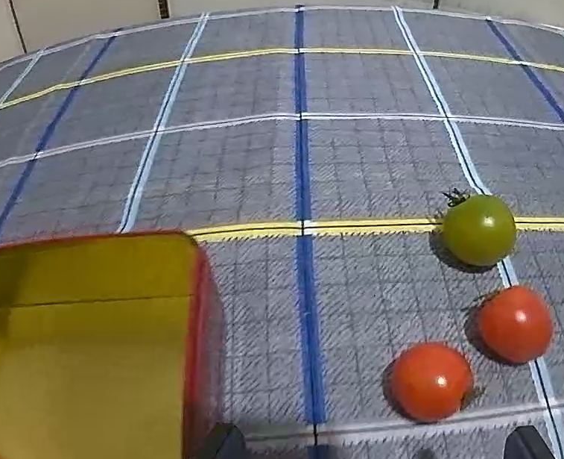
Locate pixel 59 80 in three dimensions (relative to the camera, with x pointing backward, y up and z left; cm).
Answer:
(-40.7, 15.4, 22.7)

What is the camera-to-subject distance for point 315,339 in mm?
198

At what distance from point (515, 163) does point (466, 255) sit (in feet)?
0.36

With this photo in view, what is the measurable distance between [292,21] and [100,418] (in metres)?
0.40

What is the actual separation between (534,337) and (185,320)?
156 millimetres

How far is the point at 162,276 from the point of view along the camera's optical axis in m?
0.20

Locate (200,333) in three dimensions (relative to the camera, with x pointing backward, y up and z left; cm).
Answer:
(-15.3, -3.5, 2.9)

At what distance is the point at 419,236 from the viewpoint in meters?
0.23

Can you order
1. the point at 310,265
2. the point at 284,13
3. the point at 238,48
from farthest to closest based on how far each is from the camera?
the point at 284,13 > the point at 238,48 > the point at 310,265

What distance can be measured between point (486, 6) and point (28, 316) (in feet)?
2.79

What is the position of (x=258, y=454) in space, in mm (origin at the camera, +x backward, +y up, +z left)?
(-165, -87, 12)

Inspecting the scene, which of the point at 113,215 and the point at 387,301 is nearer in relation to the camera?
the point at 387,301

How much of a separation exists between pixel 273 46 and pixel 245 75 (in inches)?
2.25

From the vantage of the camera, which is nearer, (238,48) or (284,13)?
(238,48)

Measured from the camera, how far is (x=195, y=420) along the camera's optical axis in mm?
134

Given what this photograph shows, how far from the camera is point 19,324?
21.5cm

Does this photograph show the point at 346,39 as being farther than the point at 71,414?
Yes

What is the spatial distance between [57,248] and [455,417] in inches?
7.39

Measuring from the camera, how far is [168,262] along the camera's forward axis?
195 mm

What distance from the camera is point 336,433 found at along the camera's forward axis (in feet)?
0.55

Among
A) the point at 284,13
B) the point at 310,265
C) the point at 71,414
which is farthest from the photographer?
the point at 284,13

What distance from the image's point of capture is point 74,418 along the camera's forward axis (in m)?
0.18

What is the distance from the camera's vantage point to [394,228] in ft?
0.78
